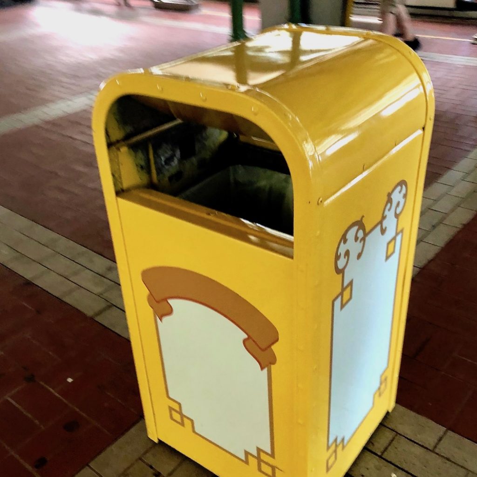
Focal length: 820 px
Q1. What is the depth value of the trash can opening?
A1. 1.63 m

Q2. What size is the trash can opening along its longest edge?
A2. 0.39 m

